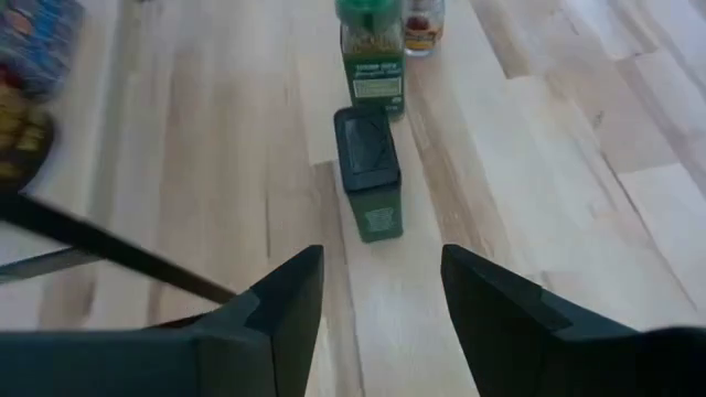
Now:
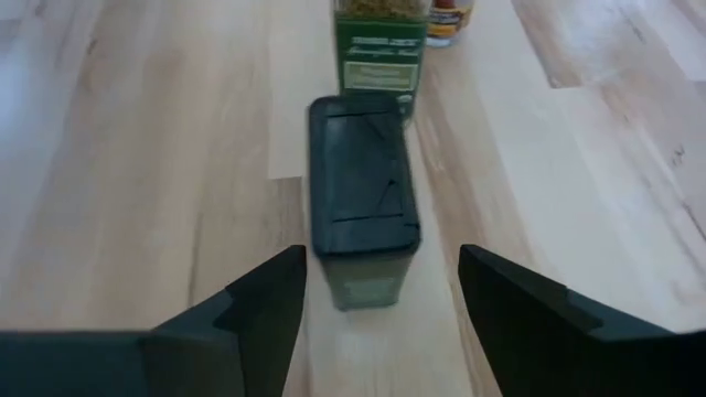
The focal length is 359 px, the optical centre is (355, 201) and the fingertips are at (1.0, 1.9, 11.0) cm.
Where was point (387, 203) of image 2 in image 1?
[383, 162]
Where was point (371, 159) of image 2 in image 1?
[371, 141]
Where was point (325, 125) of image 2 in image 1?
[345, 127]
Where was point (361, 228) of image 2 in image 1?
[368, 175]
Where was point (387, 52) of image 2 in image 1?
[379, 72]
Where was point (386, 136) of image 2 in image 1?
[380, 128]
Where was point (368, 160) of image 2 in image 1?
[370, 141]
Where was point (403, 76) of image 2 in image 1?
[392, 86]
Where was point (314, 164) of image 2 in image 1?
[343, 148]
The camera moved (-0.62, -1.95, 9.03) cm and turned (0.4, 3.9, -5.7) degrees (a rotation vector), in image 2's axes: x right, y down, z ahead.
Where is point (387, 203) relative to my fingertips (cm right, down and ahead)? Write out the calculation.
Match in image 1: (383, 162)
Lens distortion: small
With the camera's turn undone = (383, 162) rotated by (-0.4, -3.9, 5.7) degrees = (362, 166)
Disparity in y = 166 - 203 = -37 px
Pixels from centre = 166 - 201 = -35 px
Depth = (focal length * move down - pixels from centre * move ahead) / disparity = (359 * (-1.95) - (-35) * 9.03) / (-37) = (-700.05 - (-316.05)) / (-37) = -384 / (-37) = 10.4 cm
Right of the camera = (x - centre x) * depth / focal length = (387 - 355) * 10.4 / 359 = 0.9 cm
Down from the camera = (y - centre y) * depth / focal length = (203 - 201) * 10.4 / 359 = 0.1 cm
Offset = (right, down, depth) - fingertips = (0.9, 0.1, 10.4) - (1.0, 1.9, 11.0) = (-0.1, -1.8, -0.6) cm
Is that point where the fingertips would close? no
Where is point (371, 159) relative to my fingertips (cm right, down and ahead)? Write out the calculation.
Match in image 1: (371, 141)
Lens distortion: small
With the camera's turn undone = (371, 141) rotated by (-0.4, -3.9, 5.7) degrees = (352, 144)
Disparity in x = 352 - 371 = -19 px
Pixels from centre = 352 - 355 = -3 px
Depth = (focal length * move right - pixels from centre * move ahead) / disparity = (359 * (-0.62) - (-3) * 9.03) / (-19) = (-222.58 - (-27.09)) / (-19) = -195.49 / (-19) = 10.3 cm
Right of the camera = (x - centre x) * depth / focal length = (371 - 355) * 10.3 / 359 = 0.5 cm
Down from the camera = (y - centre y) * depth / focal length = (159 - 201) * 10.3 / 359 = -1.2 cm
Offset = (right, down, depth) - fingertips = (0.5, -1.2, 10.3) - (1.0, 1.9, 11.0) = (-0.5, -3.1, -0.7) cm
Is that point where the fingertips would close? no
